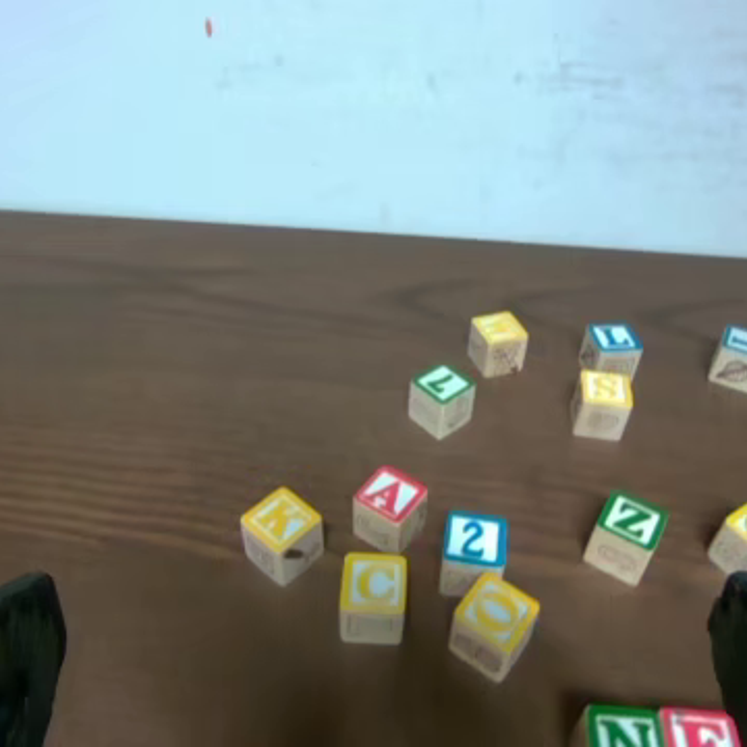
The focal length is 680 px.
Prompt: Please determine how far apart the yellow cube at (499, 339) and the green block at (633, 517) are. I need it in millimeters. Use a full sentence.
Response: A string stretched from the yellow cube at (499, 339) to the green block at (633, 517) would measure 154 millimeters.

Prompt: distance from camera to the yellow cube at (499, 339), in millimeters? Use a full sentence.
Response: The yellow cube at (499, 339) lies at roughly 451 millimeters from the camera.

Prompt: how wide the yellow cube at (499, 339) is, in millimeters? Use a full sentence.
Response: The yellow cube at (499, 339) is approximately 38 millimeters in width.

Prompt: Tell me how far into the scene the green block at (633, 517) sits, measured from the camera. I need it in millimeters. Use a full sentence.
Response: The z-distance from the camera to the green block at (633, 517) is 342 millimeters.

